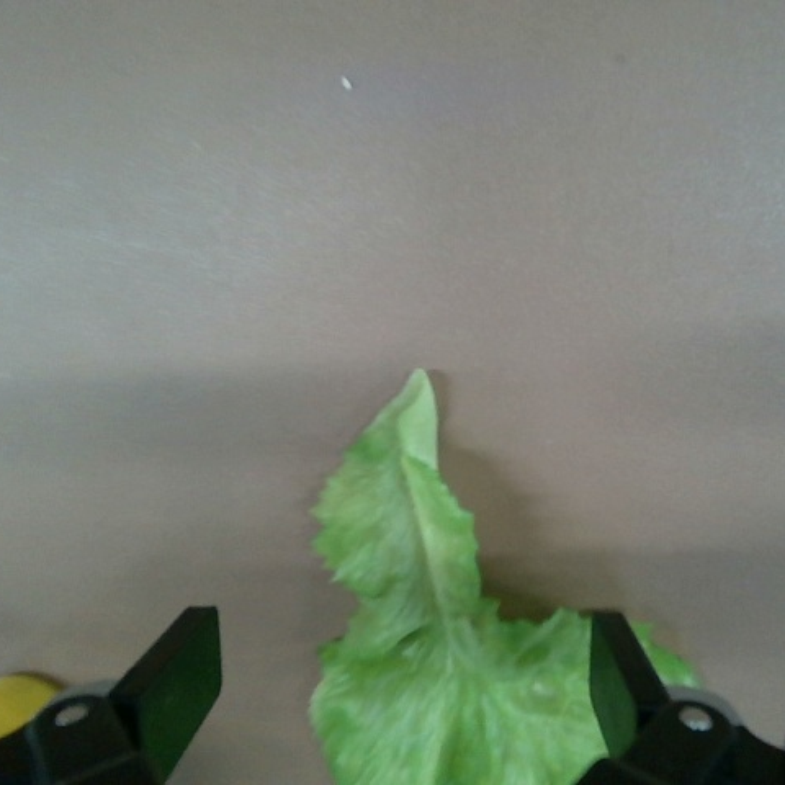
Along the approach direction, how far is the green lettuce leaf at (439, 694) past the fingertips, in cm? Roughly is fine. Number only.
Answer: 3
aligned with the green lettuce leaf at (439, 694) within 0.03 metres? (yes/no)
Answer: No
